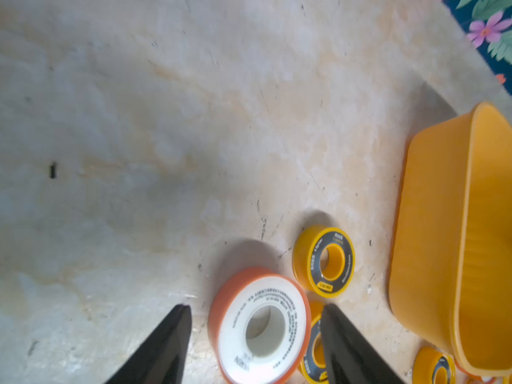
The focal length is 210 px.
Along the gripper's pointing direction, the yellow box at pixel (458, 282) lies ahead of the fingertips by 6.3 centimetres.
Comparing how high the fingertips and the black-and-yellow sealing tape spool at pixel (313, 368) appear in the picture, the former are higher.
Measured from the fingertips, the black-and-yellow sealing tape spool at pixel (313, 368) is 11.7 centimetres away.
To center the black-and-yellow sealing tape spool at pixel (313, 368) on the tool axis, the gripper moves 4.2 centimetres right and 10.5 centimetres down.
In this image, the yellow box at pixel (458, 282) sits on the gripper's right.
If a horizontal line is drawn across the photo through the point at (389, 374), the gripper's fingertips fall above it.
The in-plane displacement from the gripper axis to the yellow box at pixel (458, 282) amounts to 16.3 centimetres right and 5.2 centimetres down.
